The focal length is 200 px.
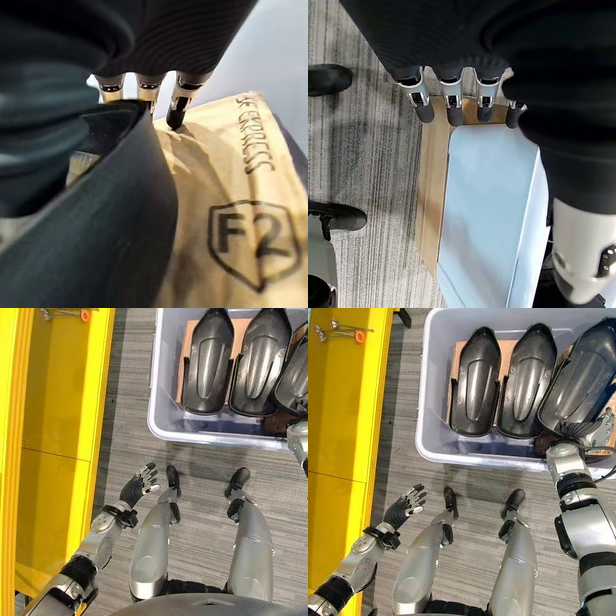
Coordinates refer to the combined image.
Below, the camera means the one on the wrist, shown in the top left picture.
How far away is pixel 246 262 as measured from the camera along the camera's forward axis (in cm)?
9.1

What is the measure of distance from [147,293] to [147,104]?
3.23 inches

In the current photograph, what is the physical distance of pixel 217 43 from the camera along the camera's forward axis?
0.076m

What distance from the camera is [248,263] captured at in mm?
90

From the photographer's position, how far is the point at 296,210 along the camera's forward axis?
10.1 centimetres

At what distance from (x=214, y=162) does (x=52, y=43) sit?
0.109 m

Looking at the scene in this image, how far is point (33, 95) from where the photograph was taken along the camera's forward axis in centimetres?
4.8

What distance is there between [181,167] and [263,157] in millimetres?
46

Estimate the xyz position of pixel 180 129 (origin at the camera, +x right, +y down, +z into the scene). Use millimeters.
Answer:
(20, -19, 161)

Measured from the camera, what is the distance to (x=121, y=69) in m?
0.083

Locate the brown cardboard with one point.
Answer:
[294,193]

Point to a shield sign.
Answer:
[253, 244]

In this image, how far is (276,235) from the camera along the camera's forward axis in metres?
0.095

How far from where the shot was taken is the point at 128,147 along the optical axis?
2.69 inches

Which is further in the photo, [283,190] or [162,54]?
[283,190]

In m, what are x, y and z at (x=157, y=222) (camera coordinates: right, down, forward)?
(0.001, 0.027, 0.077)

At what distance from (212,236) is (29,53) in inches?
4.01

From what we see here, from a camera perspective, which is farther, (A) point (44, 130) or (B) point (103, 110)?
(B) point (103, 110)
